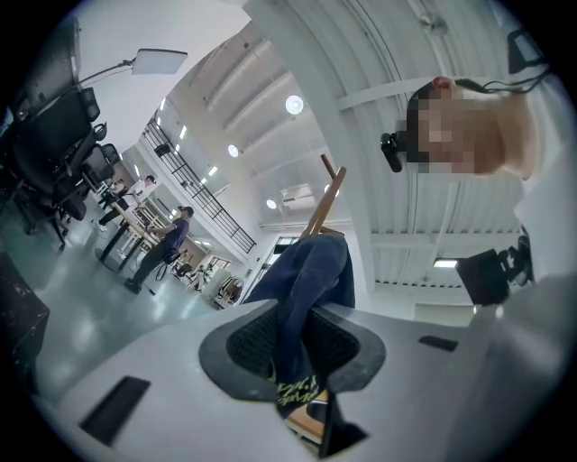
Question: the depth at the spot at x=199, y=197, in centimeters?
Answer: around 493.0 cm

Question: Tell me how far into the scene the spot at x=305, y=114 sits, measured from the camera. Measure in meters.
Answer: around 3.496 m

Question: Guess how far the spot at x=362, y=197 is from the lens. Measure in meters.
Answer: around 1.601 m

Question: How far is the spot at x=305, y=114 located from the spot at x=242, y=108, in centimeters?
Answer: around 262.2 cm

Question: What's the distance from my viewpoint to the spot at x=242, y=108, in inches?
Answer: around 159.1 in

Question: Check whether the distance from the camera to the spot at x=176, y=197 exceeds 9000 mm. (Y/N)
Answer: N

